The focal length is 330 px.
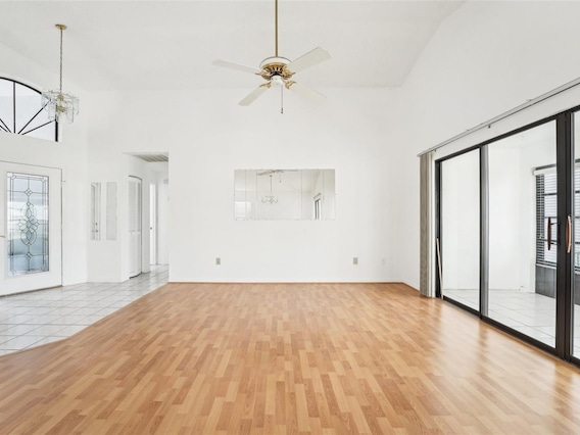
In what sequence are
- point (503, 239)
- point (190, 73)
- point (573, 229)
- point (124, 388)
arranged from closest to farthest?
point (124, 388) → point (573, 229) → point (503, 239) → point (190, 73)

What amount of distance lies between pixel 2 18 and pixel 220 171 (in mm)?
3547

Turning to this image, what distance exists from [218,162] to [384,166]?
3.10 metres

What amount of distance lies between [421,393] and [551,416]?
70cm

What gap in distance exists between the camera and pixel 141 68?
5333 millimetres

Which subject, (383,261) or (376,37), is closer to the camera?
(376,37)

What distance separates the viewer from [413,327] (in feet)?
11.8

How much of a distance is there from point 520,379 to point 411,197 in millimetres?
3664

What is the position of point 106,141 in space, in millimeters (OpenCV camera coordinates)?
(-3469, -1437, 6025)

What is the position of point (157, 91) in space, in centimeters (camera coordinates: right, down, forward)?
(-249, -237, 603)

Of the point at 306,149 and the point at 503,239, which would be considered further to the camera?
the point at 306,149

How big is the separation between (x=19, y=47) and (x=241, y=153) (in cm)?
367

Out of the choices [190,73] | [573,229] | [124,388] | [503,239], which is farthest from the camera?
[190,73]

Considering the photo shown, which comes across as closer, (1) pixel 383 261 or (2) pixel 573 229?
(2) pixel 573 229

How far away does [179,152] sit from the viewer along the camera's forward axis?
238 inches

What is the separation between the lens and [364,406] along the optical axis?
203 centimetres

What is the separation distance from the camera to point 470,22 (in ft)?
12.7

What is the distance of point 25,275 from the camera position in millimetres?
5083

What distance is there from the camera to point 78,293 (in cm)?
507

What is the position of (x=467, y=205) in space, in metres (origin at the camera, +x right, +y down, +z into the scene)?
(2.62, -0.17, 4.94)

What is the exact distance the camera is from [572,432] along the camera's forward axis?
6.01ft

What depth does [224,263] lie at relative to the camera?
6015 mm

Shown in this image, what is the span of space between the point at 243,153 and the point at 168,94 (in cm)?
180
